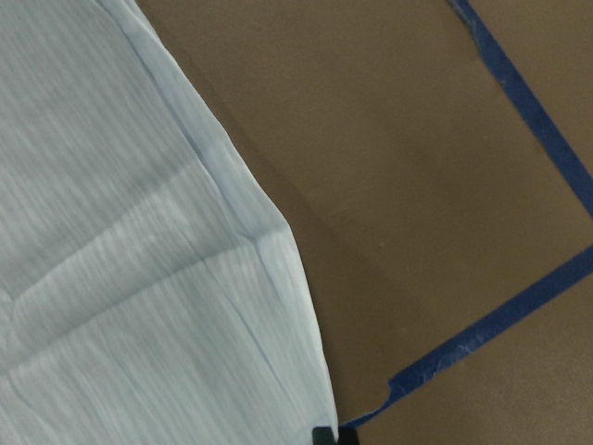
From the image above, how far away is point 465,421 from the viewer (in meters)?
0.19

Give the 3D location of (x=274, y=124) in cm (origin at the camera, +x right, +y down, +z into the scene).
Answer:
(-1.0, -4.4, 19.4)

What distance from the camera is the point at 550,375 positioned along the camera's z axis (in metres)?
0.18

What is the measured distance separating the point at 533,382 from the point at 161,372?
0.16m

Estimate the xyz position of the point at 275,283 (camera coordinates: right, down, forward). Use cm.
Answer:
(-1.0, 2.8, 19.0)

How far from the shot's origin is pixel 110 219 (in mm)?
196

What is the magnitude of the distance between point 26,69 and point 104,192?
0.227 feet

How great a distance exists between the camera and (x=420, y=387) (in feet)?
0.62

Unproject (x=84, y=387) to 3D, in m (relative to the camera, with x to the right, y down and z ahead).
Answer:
(-0.097, 0.076, 0.195)

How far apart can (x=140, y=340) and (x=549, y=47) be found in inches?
8.83

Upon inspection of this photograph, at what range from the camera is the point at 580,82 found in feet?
0.61

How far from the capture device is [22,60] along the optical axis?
0.655ft

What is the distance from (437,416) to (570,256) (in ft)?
0.30

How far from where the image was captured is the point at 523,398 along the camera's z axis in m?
0.19

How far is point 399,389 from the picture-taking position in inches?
7.42

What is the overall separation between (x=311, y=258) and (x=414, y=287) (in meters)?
0.05

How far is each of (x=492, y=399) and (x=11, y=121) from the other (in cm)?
25.2

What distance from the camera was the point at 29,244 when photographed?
0.20 meters
